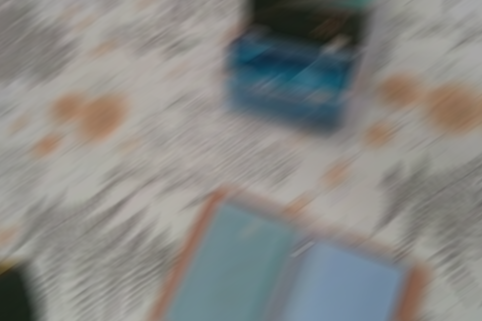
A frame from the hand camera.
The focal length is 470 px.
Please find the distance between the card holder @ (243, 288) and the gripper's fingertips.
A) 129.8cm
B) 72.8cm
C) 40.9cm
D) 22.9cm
D) 22.9cm
